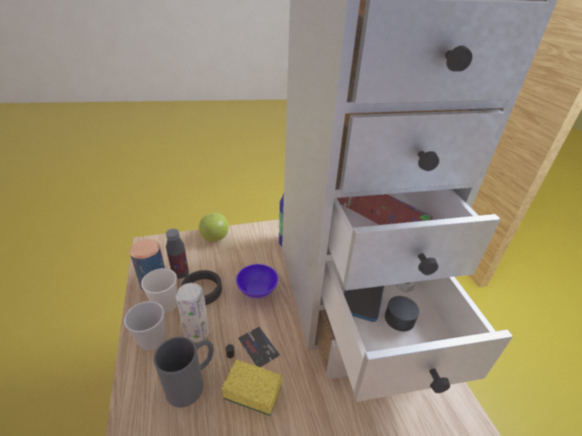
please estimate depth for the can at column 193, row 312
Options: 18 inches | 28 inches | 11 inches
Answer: 28 inches
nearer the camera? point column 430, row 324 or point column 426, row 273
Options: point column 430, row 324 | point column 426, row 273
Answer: point column 426, row 273
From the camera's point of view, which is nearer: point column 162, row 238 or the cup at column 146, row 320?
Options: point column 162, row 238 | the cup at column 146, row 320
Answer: the cup at column 146, row 320
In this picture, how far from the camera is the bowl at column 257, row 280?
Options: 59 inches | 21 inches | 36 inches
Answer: 36 inches
